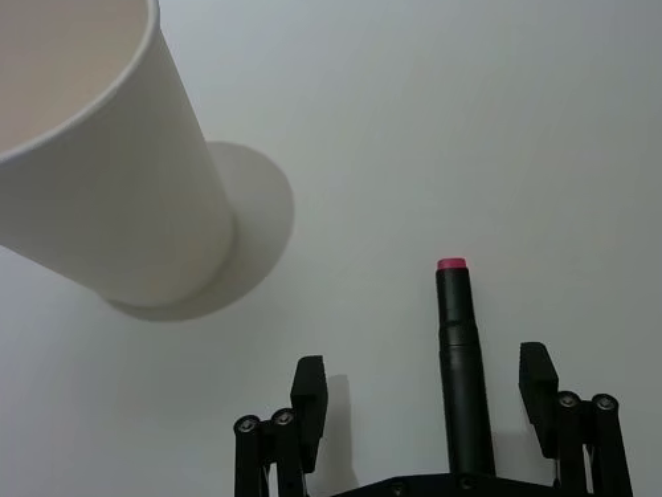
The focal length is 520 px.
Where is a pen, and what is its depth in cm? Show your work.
Position in the image: (460, 353)
Opposite edges: (441, 370), (482, 365)
Size in the image = sqrt((482 - 441)^2 + (370 - 365)^2) = 41 px
Real size ≈ 1.5 cm
Distance = focal length * real size / size in the image = 520 * 1.5 / 41 = 19.0 cm
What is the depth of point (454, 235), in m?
0.236
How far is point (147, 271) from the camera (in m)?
0.190
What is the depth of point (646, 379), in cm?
20.1
